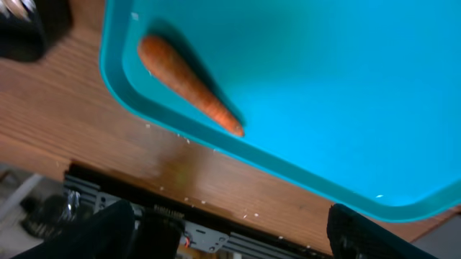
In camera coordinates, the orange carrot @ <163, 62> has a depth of 18.6 cm.
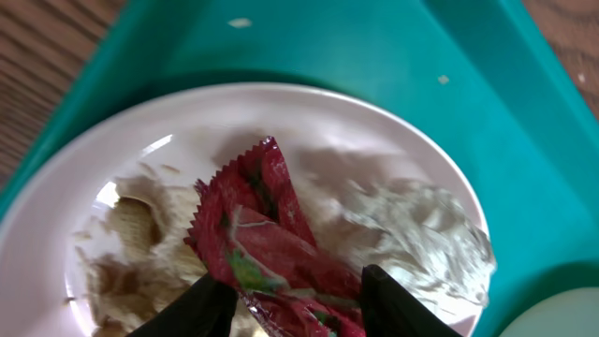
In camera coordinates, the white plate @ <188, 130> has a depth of 10.2 cm.
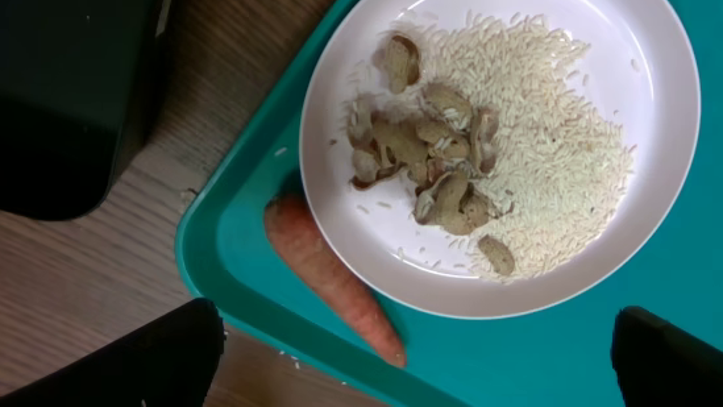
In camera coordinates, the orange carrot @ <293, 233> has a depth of 19.5 cm.
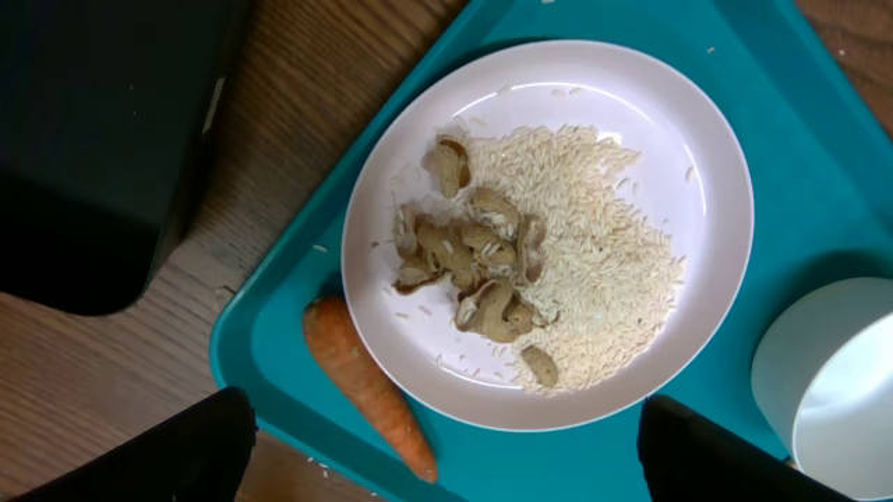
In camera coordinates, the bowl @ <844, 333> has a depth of 20.1 cm.
